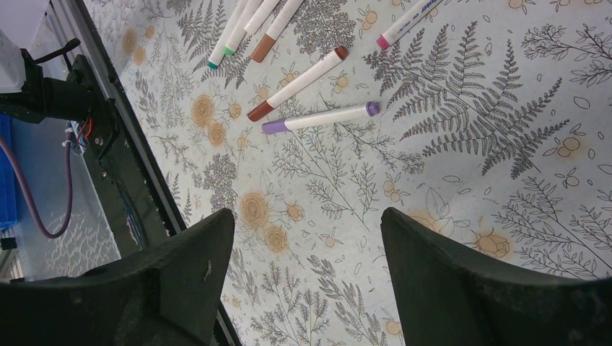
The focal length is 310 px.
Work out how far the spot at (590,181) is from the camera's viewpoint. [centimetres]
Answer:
19.7 centimetres.
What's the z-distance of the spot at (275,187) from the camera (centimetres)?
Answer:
32.9 centimetres.
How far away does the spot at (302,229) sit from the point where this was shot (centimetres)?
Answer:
31.1 centimetres.
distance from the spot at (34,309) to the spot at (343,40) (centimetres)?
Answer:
29.4 centimetres.
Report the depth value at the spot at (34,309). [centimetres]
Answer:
4.6 centimetres.
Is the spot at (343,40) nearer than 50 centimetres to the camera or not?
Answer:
Yes.
